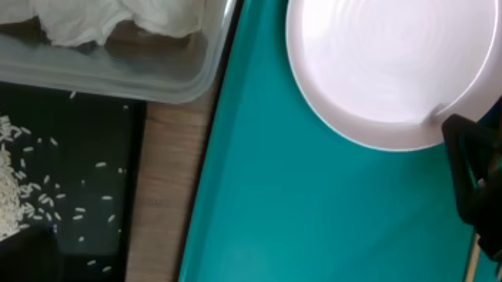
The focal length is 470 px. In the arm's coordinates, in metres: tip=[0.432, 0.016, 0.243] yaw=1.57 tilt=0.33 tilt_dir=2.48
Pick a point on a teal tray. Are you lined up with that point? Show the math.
Teal tray: at (331, 239)
Where the gripper would land: (211, 68)
Gap right in the image ≈ 0.094 m
Gap up in the image ≈ -0.145 m
Image right, in the arm's axes = (cos(yaw), sin(yaw)) = (cos(1.57), sin(1.57)) = (0.001, 1.000)
Image up, in the arm's axes = (-sin(yaw), cos(yaw)) = (-1.000, 0.001)
Move = gap right * image right + gap up * image up = 0.094 * (0.001, 1.000) + (-0.145) * (-1.000, 0.001) = (0.145, 0.094) m
Target = tip + move = (0.432, 0.016) + (0.145, 0.094) = (0.577, 0.110) m
Distance to move = sqrt(0.145^2 + 0.094^2) = 0.173 m
Lined up (within 0.02 m)? 0.173 >= 0.02, so no
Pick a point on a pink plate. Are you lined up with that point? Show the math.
Pink plate: at (407, 20)
Where the gripper would land: (211, 68)
Gap right in the image ≈ 0.144 m
Gap up in the image ≈ 0.034 m
Image right, in the arm's axes = (cos(yaw), sin(yaw)) = (cos(1.57), sin(1.57)) = (0.001, 1.000)
Image up, in the arm's axes = (-sin(yaw), cos(yaw)) = (-1.000, 0.001)
Move = gap right * image right + gap up * image up = 0.144 * (0.001, 1.000) + 0.034 * (-1.000, 0.001) = (-0.034, 0.144) m
Target = tip + move = (0.432, 0.016) + (-0.034, 0.144) = (0.398, 0.160) m
Distance to move = sqrt((-0.034)^2 + 0.144^2) = 0.148 m
Lined up (within 0.02 m)? 0.148 >= 0.02, so no
